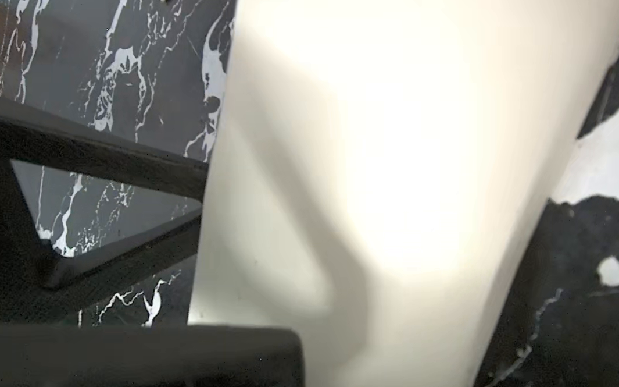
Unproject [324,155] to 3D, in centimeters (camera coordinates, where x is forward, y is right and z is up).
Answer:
(7.1, 0.3, 0.6)

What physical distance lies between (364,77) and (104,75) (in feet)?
0.71

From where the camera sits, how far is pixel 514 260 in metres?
0.08

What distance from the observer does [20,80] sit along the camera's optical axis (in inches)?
13.06

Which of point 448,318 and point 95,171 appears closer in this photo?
point 448,318

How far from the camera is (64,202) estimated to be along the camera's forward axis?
25.6cm

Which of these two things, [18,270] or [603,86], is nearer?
[603,86]

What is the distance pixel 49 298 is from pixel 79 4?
22.9cm

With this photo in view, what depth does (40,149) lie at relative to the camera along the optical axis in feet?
0.31

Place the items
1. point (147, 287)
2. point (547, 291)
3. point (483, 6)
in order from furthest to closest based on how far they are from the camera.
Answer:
1. point (147, 287)
2. point (547, 291)
3. point (483, 6)

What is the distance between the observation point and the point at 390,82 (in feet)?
0.21

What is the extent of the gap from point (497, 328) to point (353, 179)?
5.4 cm

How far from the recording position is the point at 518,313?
0.09m

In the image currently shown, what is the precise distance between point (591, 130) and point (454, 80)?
4.3 cm

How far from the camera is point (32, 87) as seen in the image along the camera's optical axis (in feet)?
1.02

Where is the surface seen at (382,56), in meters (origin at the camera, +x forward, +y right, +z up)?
(0.065, 0.013, 0.022)

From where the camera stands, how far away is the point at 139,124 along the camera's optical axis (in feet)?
0.69

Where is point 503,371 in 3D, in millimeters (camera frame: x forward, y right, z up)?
(87, 47, -40)

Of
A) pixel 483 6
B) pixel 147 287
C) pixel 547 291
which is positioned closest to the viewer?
pixel 483 6

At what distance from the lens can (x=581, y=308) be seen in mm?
78

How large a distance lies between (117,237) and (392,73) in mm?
185

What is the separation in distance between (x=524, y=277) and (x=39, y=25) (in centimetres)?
36.0
